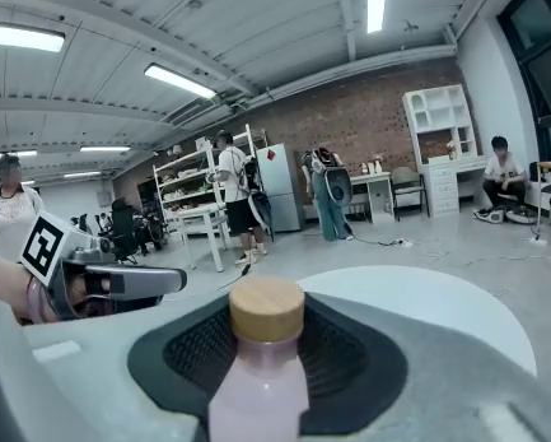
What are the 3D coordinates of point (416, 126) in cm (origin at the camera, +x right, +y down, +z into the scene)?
(218.6, -138.8, 235.9)

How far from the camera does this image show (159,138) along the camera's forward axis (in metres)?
4.619

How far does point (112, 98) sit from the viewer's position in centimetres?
224.3

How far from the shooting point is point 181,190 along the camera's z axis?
14.357 feet

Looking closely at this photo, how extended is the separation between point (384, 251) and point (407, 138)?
2.151 m

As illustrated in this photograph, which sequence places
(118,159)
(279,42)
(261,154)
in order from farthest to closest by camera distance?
1. (118,159)
2. (261,154)
3. (279,42)

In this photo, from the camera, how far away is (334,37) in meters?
2.037

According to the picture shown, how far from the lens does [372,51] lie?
2.382m

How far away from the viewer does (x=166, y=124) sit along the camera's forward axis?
11.475 feet

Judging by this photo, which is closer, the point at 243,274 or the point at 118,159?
the point at 243,274

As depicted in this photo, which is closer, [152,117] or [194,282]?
[194,282]

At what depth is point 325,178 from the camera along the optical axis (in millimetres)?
2236

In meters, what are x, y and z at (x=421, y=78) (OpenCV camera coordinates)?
(2.504, -2.322, 2.265)

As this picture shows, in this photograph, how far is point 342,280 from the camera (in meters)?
0.467

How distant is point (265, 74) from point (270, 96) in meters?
0.419

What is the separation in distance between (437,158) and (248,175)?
9.821ft

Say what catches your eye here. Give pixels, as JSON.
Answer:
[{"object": "container", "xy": [258, 391]}]

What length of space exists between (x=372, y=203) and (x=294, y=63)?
8.868ft
